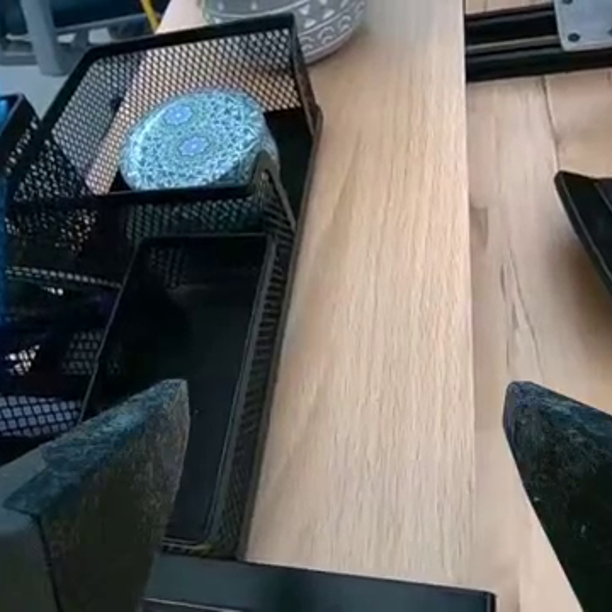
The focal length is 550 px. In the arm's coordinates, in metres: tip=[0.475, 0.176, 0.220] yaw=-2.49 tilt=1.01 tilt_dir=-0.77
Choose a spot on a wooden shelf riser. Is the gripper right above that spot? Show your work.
Wooden shelf riser: pixel (374, 255)
Spot straight below the gripper: (393, 513)
Error right in the image ≈ 0.003 m
Error up in the image ≈ 0.098 m
Image right, in the arm's axes = (cos(yaw), sin(yaw)) = (cos(-2.49), sin(-2.49)) = (-0.795, -0.606)
Image up, in the arm's axes = (-sin(yaw), cos(yaw)) = (0.606, -0.795)
Move = error right × image right + error up × image up = 0.003 × (-0.795, -0.606) + 0.098 × (0.606, -0.795) = (0.057, -0.080) m
Target = tip + move = (0.475, 0.176) + (0.057, -0.080) = (0.532, 0.096) m
Distance to move = √(0.057² + (-0.080)²) = 0.098 m
Lined up (within 0.02 m)? 0.098 ≥ 0.02, so no
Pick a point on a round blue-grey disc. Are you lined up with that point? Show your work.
Round blue-grey disc: pixel (192, 140)
Spot straight below the gripper: (393, 513)
Error right in the image ≈ -0.060 m
Error up in the image ≈ 0.135 m
Image right, in the arm's axes = (cos(yaw), sin(yaw)) = (cos(-2.49), sin(-2.49)) = (-0.795, -0.606)
Image up, in the arm's axes = (-sin(yaw), cos(yaw)) = (0.606, -0.795)
Move = error right × image right + error up × image up = -0.060 × (-0.795, -0.606) + 0.135 × (0.606, -0.795) = (0.130, -0.071) m
Target = tip + move = (0.475, 0.176) + (0.130, -0.071) = (0.605, 0.105) m
Distance to move = √(0.130² + (-0.071)²) = 0.148 m
Lined up (within 0.02 m)? 0.148 ≥ 0.02, so no
